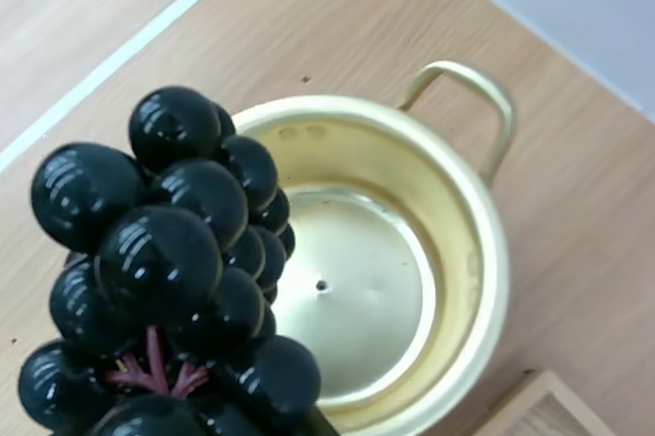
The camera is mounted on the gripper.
For one of the grapes, the width is 2 cm.
Comparing one of the grapes and the open pot, the smaller distance from the camera belongs to one of the grapes.
